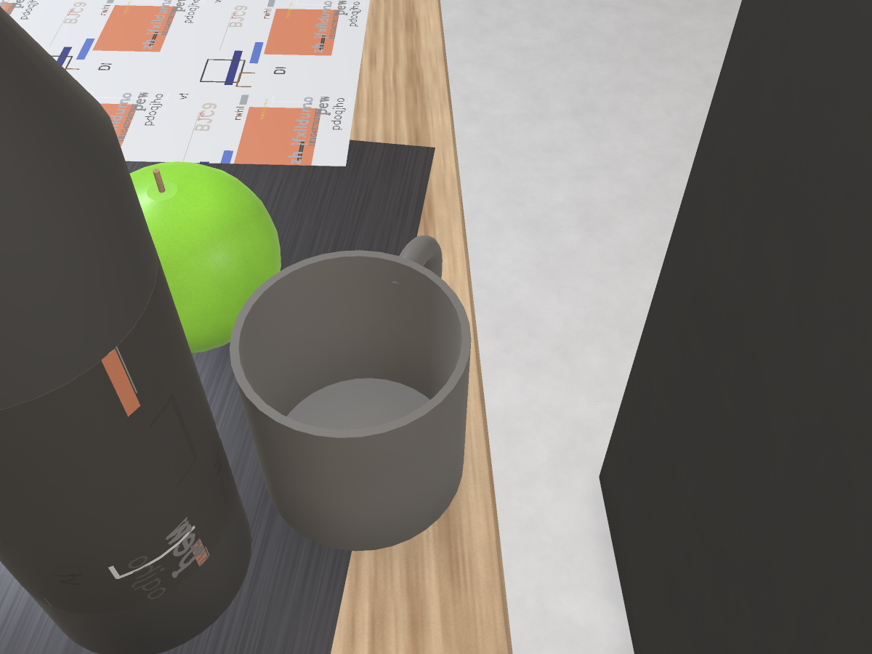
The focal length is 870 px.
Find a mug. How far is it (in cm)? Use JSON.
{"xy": [353, 375], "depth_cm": 37.2}
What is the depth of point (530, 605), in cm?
116.9
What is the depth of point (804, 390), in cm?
62.2
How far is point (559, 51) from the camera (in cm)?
201.5
